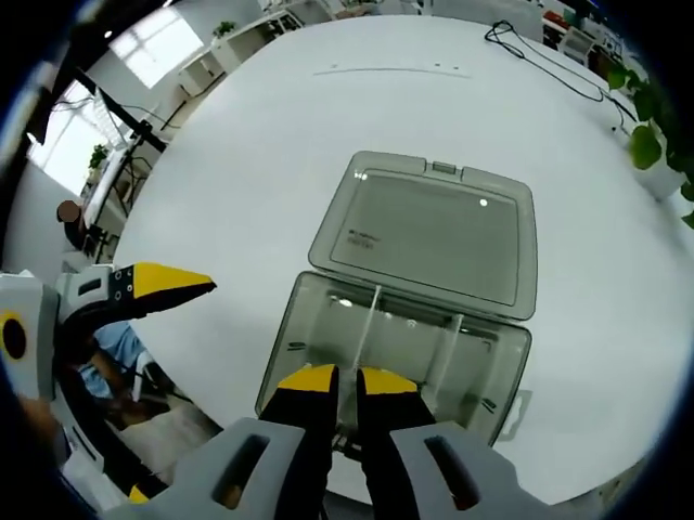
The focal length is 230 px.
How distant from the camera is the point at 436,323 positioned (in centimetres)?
15.9

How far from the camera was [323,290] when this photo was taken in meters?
0.191

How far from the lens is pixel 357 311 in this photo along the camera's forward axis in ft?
0.590

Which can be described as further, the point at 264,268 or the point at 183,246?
the point at 183,246

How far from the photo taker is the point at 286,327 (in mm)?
146

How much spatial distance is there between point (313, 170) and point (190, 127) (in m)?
0.505

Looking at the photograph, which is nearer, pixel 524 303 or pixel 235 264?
pixel 524 303

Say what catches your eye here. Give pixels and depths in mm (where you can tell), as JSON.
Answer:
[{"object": "lid", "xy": [433, 232], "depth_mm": 162}, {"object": "thin clear divider", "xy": [364, 327]}, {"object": "open plastic box", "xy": [285, 346], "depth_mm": 149}]

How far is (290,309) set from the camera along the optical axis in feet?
0.487

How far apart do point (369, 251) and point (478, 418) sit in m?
0.154

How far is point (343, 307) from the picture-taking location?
18.4cm

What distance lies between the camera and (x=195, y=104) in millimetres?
2544

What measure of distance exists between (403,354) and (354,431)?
0.242 ft

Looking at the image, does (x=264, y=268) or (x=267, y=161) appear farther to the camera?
(x=267, y=161)

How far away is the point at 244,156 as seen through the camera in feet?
0.938

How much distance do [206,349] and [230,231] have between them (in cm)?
14.1

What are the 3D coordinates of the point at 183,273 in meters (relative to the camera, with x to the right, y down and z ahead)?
(-0.081, 0.004, 0.093)

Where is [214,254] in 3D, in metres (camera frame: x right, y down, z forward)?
(-0.161, -0.013, 0.244)
